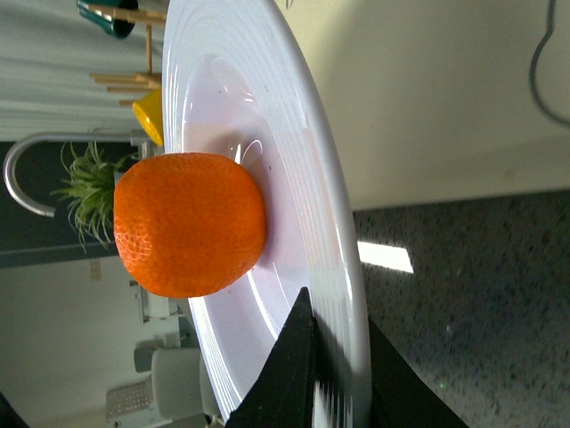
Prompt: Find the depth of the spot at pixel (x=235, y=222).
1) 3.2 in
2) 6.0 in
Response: 2

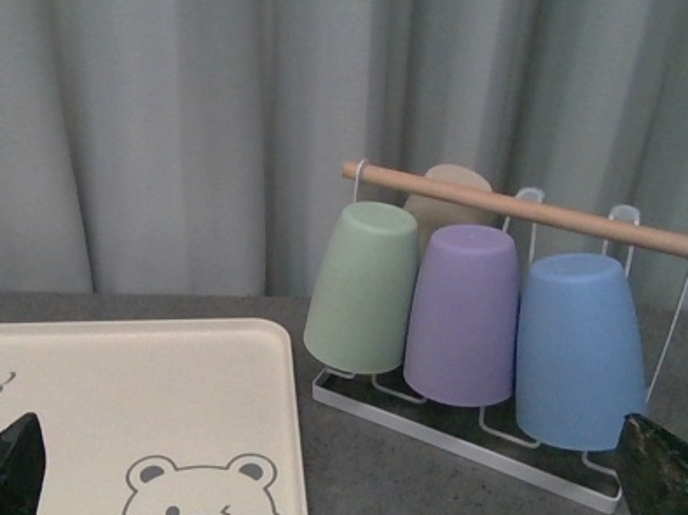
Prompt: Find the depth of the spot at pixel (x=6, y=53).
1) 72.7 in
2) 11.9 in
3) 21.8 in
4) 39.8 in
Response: 3

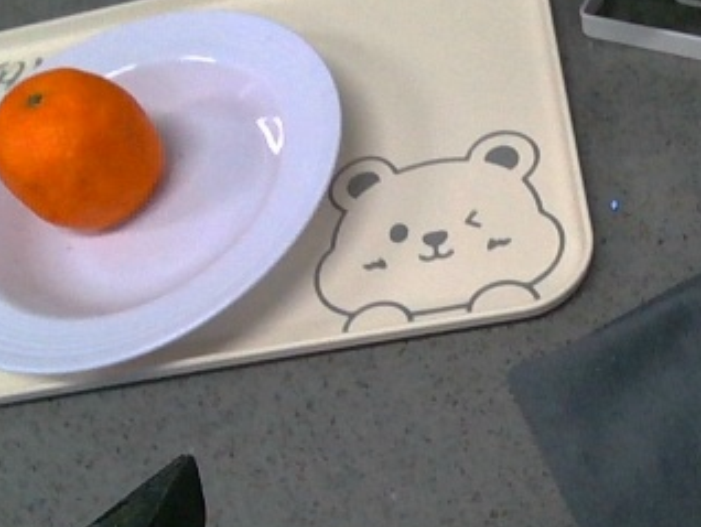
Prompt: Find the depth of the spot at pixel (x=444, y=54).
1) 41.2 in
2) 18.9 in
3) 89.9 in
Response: 2

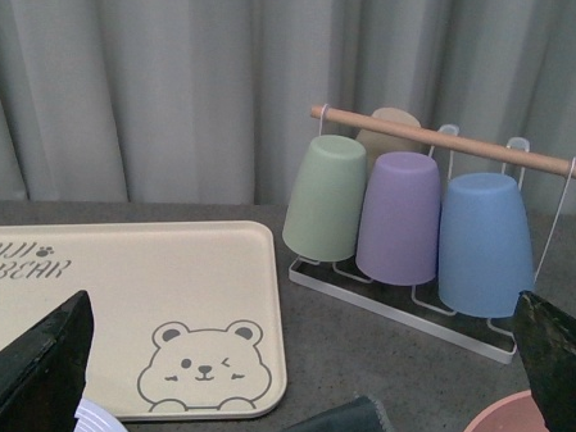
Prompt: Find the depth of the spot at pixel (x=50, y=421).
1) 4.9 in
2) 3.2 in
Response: 2

